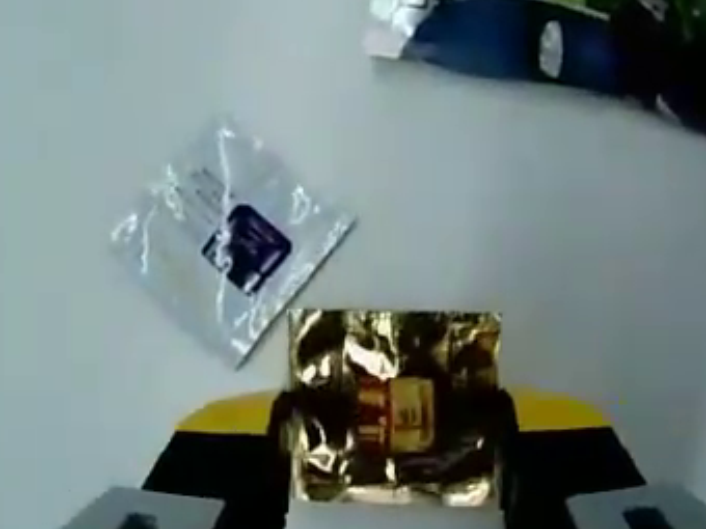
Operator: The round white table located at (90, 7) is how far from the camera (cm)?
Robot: From where the picture was taken, the round white table located at (90, 7) is about 14.9 cm away.
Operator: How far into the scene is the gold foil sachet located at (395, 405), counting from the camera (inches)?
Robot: In this image, the depth of the gold foil sachet located at (395, 405) is roughly 4.4 in.
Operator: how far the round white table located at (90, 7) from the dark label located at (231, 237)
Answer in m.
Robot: The 3D distance between the round white table located at (90, 7) and the dark label located at (231, 237) comes to 0.135 m.
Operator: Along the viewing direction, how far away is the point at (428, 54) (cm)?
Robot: The point at (428, 54) has a depth from the camera of 13.3 cm.
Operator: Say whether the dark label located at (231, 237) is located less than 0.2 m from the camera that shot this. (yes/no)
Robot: yes
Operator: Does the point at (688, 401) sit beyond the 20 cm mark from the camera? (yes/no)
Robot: no
